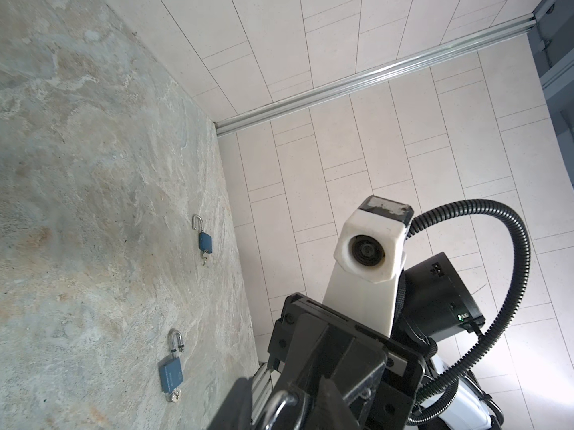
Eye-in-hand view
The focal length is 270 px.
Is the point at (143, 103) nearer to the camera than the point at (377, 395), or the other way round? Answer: The point at (377, 395)
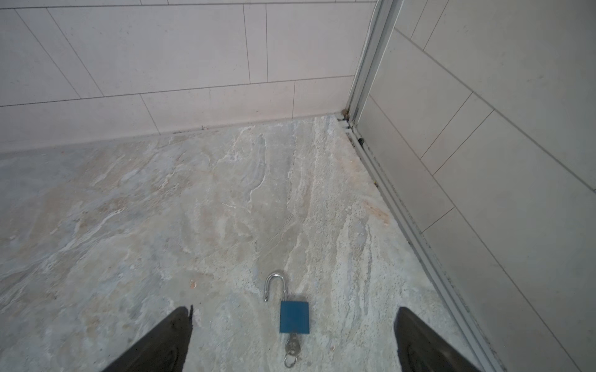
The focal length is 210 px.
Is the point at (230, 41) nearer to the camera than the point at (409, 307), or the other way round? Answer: The point at (409, 307)
